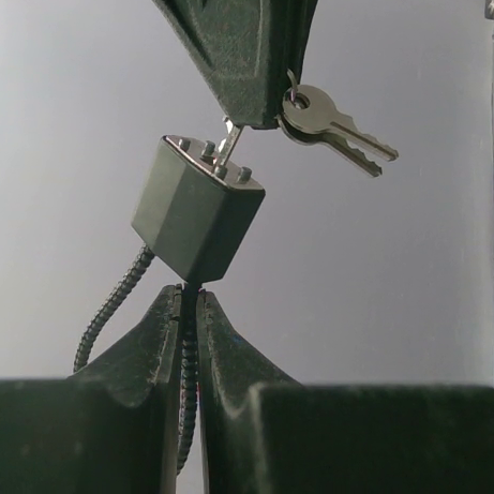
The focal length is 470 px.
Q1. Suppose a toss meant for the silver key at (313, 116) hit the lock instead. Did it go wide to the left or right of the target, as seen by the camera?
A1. left

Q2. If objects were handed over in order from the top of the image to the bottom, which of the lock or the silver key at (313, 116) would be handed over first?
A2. the silver key

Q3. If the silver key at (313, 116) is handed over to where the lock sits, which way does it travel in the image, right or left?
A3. left

